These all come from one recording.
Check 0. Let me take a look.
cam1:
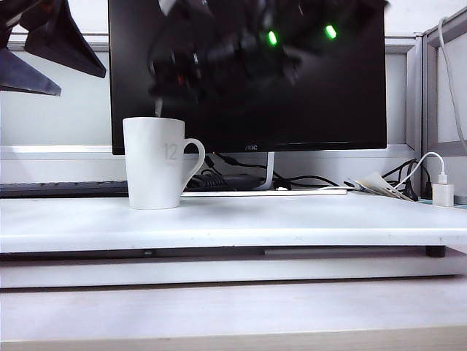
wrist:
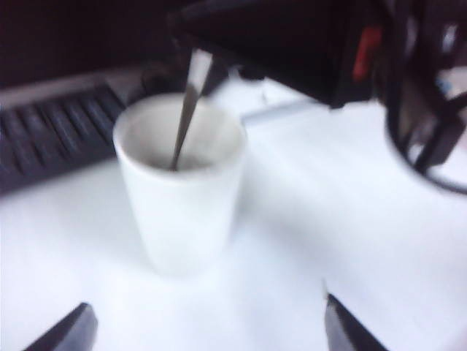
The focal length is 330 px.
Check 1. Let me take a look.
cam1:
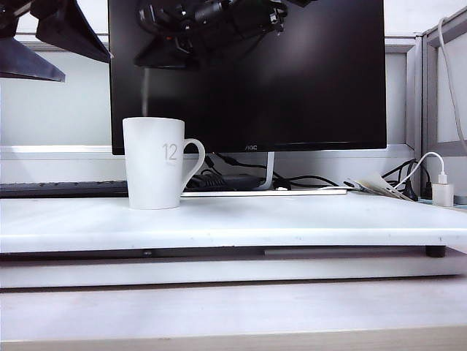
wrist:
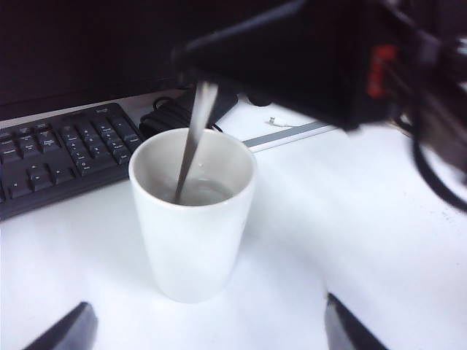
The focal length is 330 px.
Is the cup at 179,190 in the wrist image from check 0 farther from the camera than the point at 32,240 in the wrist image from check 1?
Nope

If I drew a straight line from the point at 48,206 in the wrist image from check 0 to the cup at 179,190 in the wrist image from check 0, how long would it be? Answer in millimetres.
~190 mm

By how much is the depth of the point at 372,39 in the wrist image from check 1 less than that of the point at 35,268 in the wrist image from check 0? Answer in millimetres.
145 mm

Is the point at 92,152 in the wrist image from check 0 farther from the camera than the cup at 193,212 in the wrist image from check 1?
Yep

